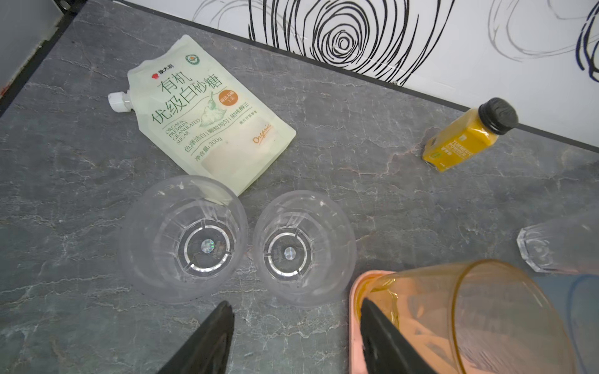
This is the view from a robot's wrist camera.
> How wide do my fingers need to spread to hold the yellow bottle @ (473, 133)?
(A) 9.3 cm
(B) 2.7 cm
(C) 5.0 cm
(C) 5.0 cm
